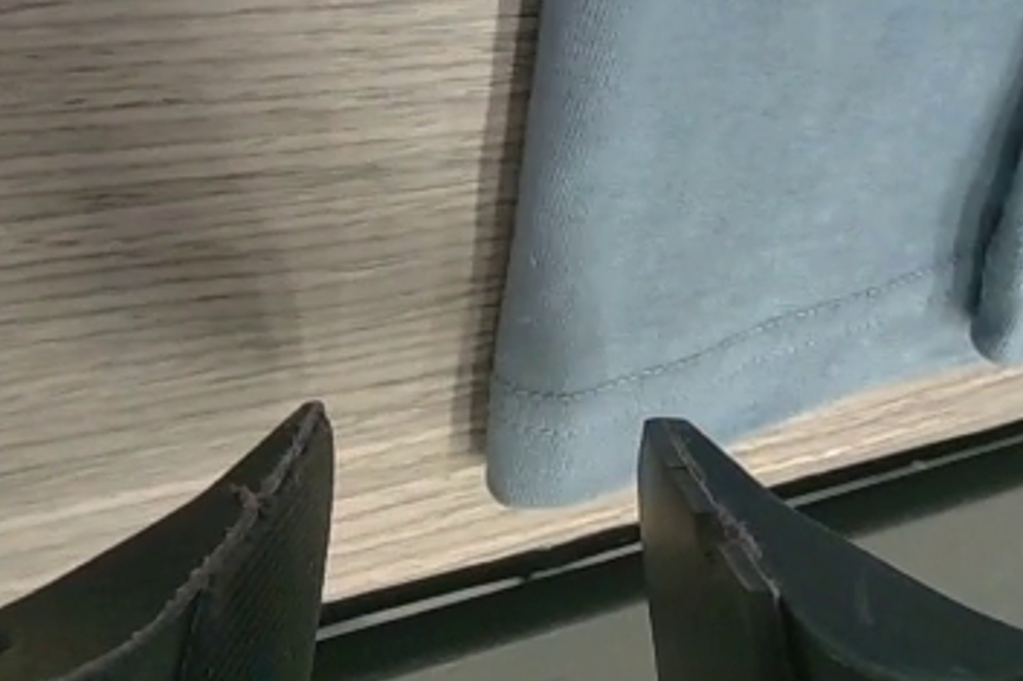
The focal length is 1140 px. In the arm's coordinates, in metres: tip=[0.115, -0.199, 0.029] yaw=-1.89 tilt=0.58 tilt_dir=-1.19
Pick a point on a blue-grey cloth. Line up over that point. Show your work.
Blue-grey cloth: pixel (989, 7)
Where the gripper would land: (433, 368)
Offset right in the picture ~ 0.095 m
Offset up in the picture ~ 0.043 m
Picture right, in the arm's axes = (cos(yaw), sin(yaw)) = (cos(-1.89), sin(-1.89)) = (-0.314, -0.949)
Picture up, in the arm's axes = (-sin(yaw), cos(yaw)) = (0.949, -0.314)
Move = offset right * picture right + offset up * picture up = 0.095 * (-0.314, -0.949) + 0.043 * (0.949, -0.314) = (0.011, -0.104) m
Goal = tip + move = (0.115, -0.199) + (0.011, -0.104) = (0.126, -0.303) m
Length of the move = sqrt(0.011**2 + (-0.104)**2) = 0.105 m
Lined up to begin with (within 0.02 m)? 0.105 >= 0.02, so no
